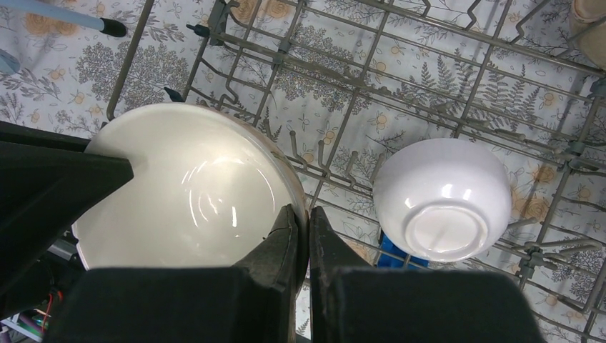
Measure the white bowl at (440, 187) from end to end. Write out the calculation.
True size: about 9.7 cm
Edge pixels: (441, 138), (441, 261)
Apparent size = 261 - 138 = 123 px
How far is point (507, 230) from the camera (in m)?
0.333
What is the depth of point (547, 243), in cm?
32.8
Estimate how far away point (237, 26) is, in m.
0.370
